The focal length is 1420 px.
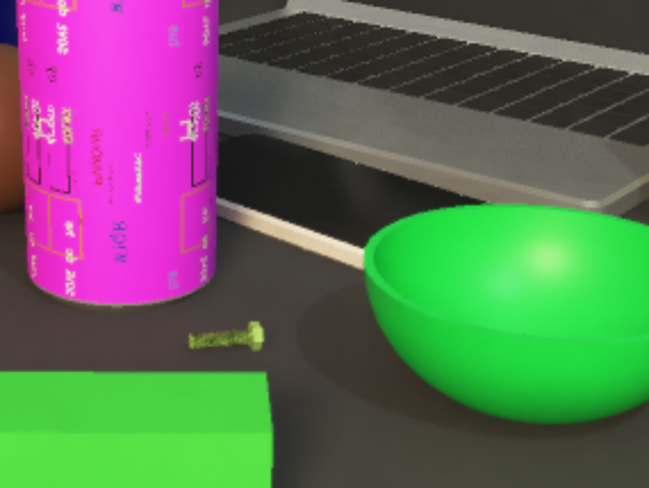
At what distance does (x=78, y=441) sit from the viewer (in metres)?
0.330

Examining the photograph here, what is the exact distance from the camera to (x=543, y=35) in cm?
78.0

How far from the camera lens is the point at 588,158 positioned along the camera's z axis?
2.005 ft

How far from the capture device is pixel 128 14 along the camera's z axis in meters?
0.434

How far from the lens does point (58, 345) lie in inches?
17.68

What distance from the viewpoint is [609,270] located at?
0.463 m

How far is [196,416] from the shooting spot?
1.113 ft
